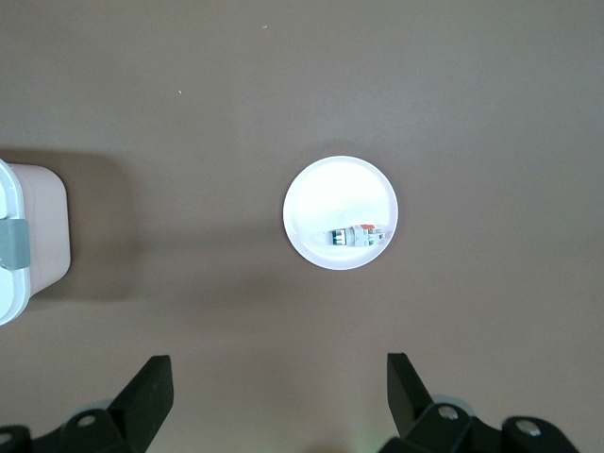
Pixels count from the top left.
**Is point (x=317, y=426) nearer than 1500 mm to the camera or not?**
Yes.

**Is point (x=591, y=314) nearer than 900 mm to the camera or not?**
Yes.

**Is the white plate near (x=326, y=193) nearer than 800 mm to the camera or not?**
Yes.

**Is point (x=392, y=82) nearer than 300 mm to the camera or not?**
No.

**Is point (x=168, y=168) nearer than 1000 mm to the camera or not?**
Yes.

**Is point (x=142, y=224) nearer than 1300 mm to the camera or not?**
Yes.

